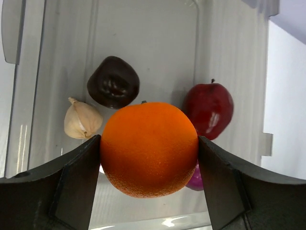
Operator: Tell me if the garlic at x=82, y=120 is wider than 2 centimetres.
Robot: yep
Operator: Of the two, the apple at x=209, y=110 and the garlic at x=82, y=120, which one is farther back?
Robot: the apple
